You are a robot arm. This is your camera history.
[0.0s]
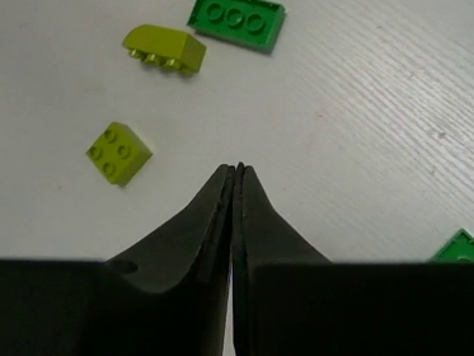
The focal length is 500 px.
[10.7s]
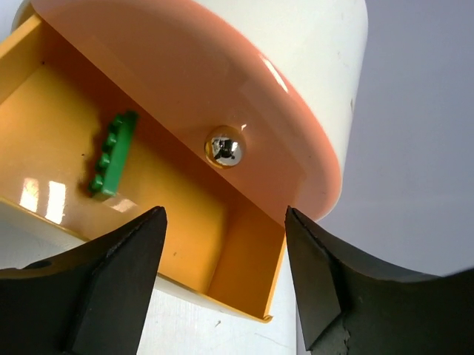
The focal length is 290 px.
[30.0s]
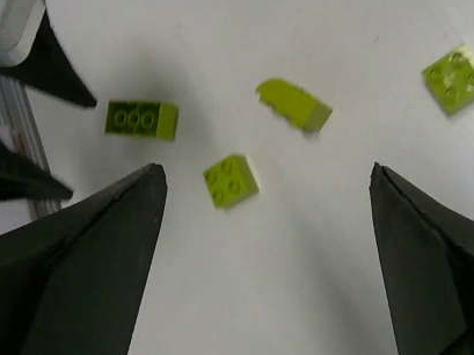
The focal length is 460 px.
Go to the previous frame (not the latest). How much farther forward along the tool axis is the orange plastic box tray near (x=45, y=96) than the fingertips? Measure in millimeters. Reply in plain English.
Moving straight along its axis, the tool tip reaches the level of the orange plastic box tray near (x=45, y=96) after 88mm.
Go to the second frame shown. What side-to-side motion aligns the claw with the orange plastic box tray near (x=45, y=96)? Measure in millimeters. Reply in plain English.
To be in line with the orange plastic box tray near (x=45, y=96), the fingertips should slide 127mm to the left.
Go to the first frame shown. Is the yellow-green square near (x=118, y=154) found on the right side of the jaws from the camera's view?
No.
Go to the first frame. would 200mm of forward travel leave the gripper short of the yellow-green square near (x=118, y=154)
No.
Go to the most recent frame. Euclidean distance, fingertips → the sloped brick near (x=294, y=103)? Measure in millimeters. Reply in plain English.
From the end effector fingertips to the sloped brick near (x=294, y=103) it is 170mm.
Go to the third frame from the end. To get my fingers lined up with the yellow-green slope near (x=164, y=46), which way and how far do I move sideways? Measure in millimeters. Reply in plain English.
The arm's lateral step to align the jaws with the yellow-green slope near (x=164, y=46) is 57mm to the left.
